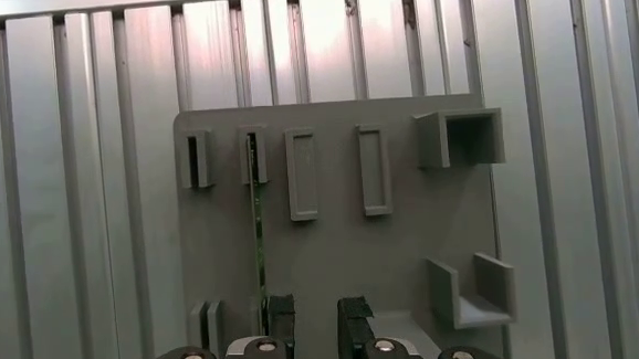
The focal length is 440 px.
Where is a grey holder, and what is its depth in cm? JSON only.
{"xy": [491, 306], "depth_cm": 26.5}
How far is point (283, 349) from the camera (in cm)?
11.0
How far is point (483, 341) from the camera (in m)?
0.289
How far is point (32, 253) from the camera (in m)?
0.288
